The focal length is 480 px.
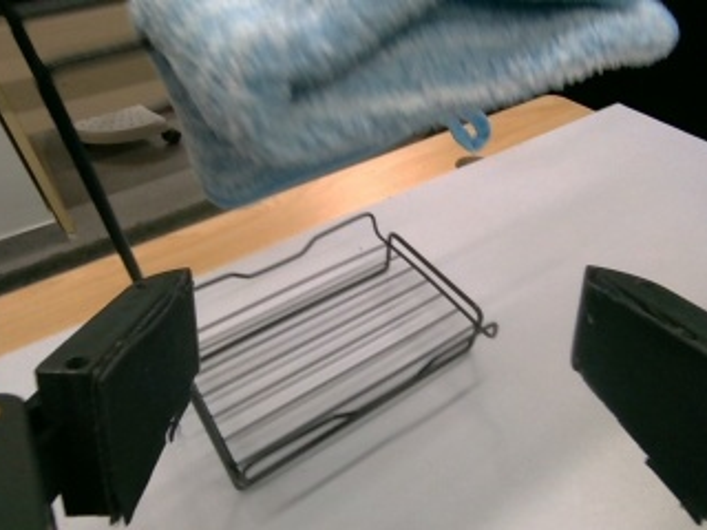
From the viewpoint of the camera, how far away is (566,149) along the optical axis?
1.939 feet

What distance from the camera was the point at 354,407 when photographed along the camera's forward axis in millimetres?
340

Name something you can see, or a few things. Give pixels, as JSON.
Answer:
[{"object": "towel", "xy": [396, 76]}]

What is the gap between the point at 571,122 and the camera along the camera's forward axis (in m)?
0.640

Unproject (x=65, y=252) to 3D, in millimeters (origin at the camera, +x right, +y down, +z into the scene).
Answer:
(-828, -35, 1336)

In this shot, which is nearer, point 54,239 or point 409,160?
point 409,160

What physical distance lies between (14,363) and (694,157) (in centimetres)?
73.0

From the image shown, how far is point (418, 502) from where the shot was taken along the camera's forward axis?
0.294m

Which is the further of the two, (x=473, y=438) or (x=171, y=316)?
(x=473, y=438)

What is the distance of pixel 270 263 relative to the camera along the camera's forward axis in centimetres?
44.3

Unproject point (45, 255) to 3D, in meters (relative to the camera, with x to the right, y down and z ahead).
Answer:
(-0.883, -0.029, 1.330)

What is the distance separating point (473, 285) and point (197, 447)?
25.9cm

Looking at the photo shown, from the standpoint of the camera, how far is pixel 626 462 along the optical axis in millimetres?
314

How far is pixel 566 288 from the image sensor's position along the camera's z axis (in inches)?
16.77

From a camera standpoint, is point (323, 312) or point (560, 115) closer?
point (323, 312)

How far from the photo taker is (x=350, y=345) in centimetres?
37.9

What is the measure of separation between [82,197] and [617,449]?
1.641 m

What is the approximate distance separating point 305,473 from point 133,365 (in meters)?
0.266
